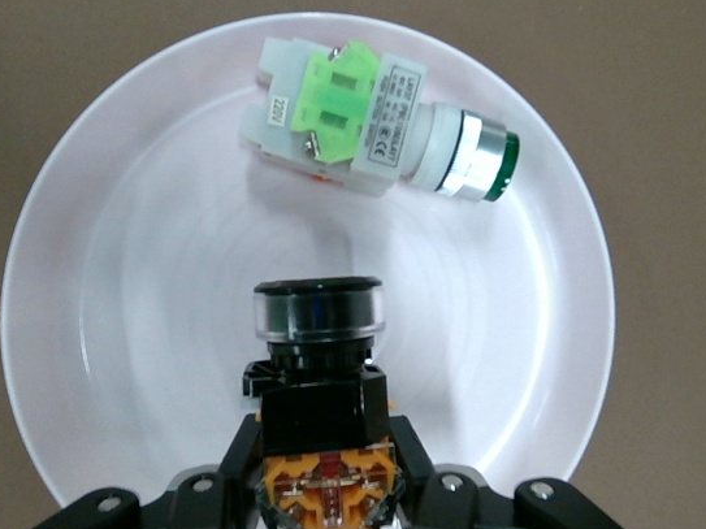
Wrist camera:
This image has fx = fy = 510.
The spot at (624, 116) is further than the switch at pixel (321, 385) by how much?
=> Roughly 5.5 cm.
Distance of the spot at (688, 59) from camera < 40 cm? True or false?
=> True.
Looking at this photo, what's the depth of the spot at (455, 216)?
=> Approximately 16.5 cm.
